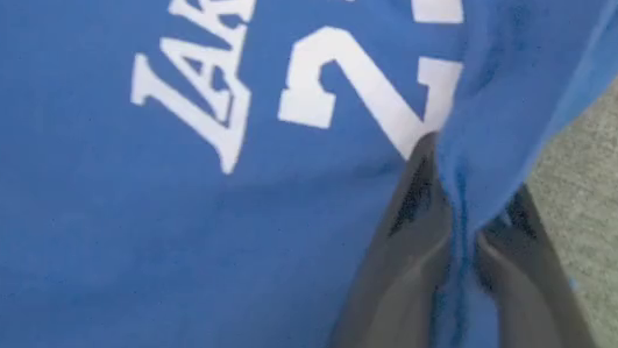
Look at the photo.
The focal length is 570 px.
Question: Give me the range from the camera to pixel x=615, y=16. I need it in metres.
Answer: 0.082 m.

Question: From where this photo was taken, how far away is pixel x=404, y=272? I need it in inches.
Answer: 2.9 in.

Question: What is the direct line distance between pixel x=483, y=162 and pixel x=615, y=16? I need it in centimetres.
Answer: 3.2 cm.

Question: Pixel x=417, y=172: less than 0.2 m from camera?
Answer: Yes.

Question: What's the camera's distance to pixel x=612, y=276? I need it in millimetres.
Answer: 91 mm.

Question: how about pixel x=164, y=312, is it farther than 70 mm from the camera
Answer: Yes.

